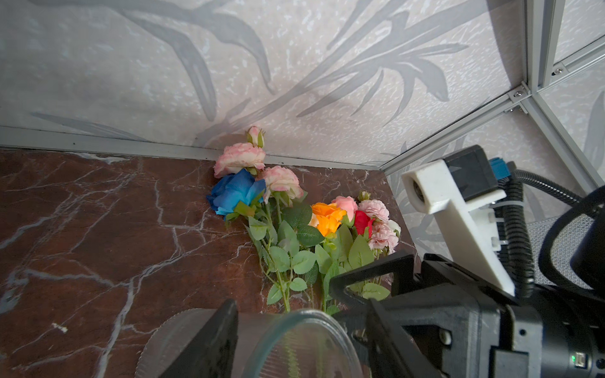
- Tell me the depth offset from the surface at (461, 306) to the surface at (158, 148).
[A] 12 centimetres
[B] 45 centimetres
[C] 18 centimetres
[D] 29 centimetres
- [C]
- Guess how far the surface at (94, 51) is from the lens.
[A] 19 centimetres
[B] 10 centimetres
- [A]
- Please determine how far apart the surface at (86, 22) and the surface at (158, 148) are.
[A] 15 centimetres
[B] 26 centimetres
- [A]
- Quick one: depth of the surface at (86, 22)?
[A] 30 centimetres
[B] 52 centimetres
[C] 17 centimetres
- [C]
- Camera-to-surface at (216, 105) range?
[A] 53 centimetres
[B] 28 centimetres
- [B]
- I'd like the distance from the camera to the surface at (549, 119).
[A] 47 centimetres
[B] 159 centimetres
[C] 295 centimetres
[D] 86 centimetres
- [A]
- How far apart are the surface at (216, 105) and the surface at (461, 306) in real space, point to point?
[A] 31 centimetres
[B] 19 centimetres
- [A]
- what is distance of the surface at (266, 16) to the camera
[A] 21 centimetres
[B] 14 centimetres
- [A]
